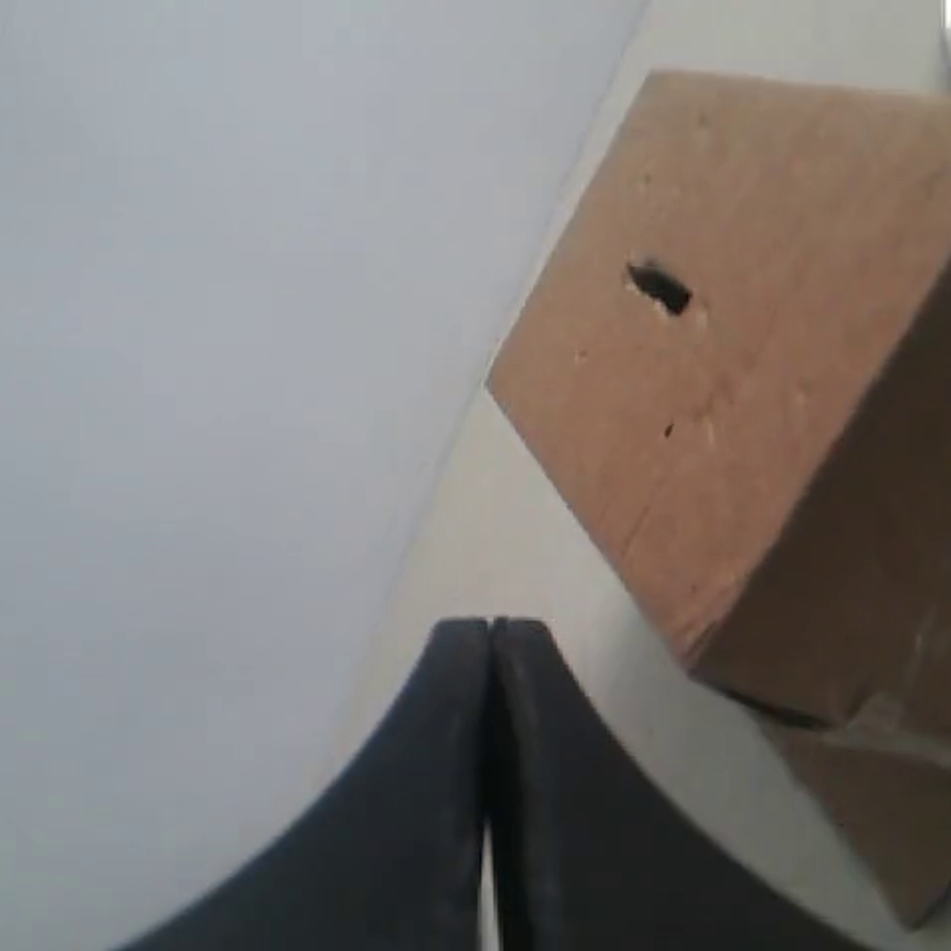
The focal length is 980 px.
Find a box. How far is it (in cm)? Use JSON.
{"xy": [814, 363], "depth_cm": 20.8}
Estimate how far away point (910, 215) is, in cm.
19.9
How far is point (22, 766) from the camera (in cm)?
65.3
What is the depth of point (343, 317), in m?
0.66
